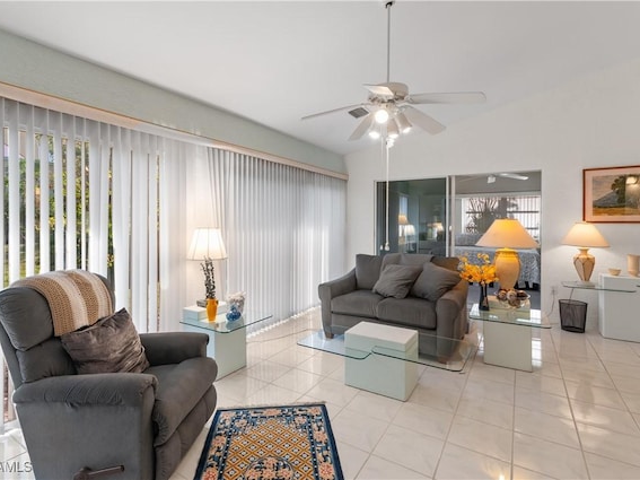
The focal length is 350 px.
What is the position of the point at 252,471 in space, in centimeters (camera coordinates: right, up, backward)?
(-37, -125, -188)

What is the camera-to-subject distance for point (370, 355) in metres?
2.68

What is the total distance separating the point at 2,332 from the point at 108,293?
619 millimetres

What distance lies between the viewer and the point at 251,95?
11.2 feet

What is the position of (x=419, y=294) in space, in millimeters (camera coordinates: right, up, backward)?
(1045, -571, -3687)

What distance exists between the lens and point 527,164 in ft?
15.6

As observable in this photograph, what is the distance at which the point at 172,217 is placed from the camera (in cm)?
322

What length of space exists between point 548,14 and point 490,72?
91 cm

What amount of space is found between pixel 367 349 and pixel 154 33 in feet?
8.87

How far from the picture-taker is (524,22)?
9.54 ft

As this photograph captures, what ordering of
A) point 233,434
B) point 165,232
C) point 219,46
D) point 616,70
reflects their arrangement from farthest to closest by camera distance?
point 616,70, point 165,232, point 219,46, point 233,434

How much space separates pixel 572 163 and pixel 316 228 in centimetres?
350

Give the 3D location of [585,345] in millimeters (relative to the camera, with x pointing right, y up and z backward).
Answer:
(2878, -1140, -3822)

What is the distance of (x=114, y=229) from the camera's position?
276 centimetres

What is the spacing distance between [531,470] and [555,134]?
420 centimetres

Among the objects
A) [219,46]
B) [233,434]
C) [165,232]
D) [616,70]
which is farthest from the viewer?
[616,70]

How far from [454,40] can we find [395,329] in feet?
8.25

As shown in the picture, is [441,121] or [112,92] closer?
[112,92]

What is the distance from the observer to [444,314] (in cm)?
321

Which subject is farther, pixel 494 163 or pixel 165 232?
pixel 494 163

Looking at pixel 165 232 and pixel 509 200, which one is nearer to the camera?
pixel 165 232

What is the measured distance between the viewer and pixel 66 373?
183cm

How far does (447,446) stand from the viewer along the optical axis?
6.84 ft
